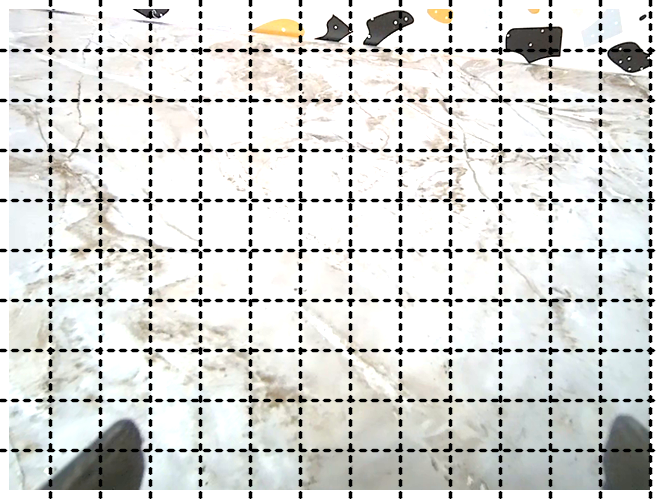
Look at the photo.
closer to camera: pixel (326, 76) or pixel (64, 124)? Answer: Between pixel (326, 76) and pixel (64, 124), the lens is nearest to pixel (64, 124).
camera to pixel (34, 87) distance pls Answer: From the viewpoint of this photo, pixel (34, 87) is 14.2 inches away.
